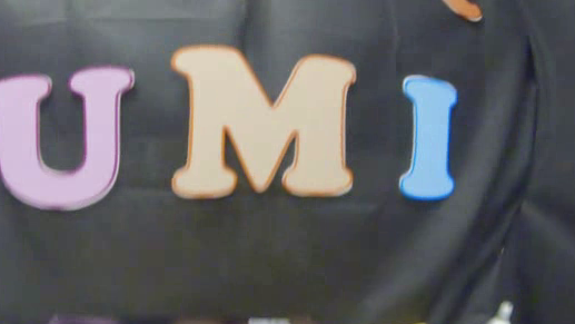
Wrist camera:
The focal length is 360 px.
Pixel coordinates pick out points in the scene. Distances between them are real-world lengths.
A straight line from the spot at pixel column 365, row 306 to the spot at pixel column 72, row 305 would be 0.644 metres long.
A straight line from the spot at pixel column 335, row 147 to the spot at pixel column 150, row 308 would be 0.521 metres long.
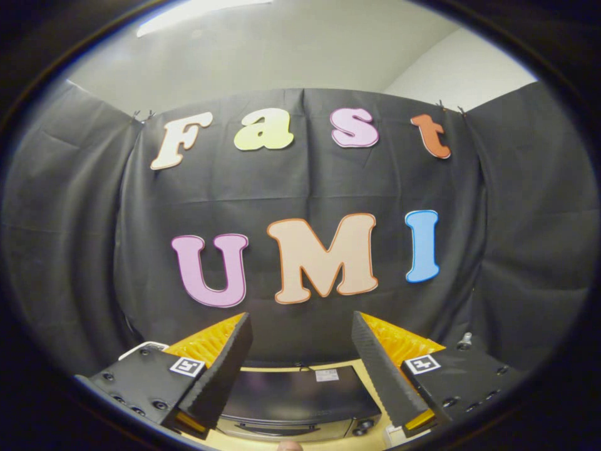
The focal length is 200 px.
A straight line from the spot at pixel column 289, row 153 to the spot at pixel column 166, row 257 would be 0.634 metres long.
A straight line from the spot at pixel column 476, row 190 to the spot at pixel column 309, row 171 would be 0.854 metres long.
